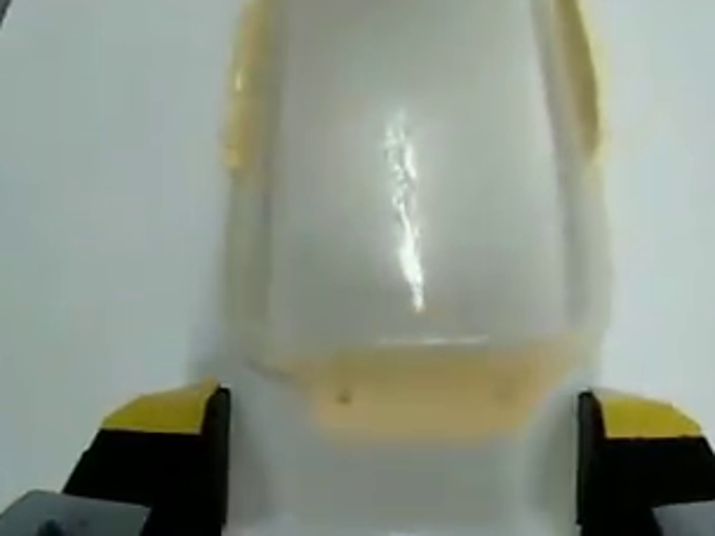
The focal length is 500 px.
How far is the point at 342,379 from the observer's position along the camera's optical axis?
13.8 centimetres

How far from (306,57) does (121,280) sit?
97 mm

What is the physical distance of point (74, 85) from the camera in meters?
0.164

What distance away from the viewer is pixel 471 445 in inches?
5.21

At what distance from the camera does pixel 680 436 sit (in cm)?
8.0

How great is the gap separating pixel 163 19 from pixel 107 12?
32 mm

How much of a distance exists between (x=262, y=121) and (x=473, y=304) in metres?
0.087

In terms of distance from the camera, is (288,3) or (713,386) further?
(288,3)

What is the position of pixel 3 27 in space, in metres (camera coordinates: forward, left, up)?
(0.176, 0.176, 0.106)

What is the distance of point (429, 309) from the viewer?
0.139 meters

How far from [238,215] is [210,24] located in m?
0.076

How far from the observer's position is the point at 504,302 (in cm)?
13.8

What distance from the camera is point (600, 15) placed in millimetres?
151

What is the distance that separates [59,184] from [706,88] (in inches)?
9.53

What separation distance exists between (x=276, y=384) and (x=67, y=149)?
114mm

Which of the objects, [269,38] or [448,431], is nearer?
[448,431]

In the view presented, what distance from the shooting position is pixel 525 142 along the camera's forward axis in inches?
5.71

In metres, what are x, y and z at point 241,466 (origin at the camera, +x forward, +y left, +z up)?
(0.136, 0.034, -0.059)

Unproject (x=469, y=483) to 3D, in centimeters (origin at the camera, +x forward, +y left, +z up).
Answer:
(13.1, -3.0, -6.2)

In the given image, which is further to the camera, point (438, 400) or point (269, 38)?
point (269, 38)

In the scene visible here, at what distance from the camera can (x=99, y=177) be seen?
15.6 centimetres
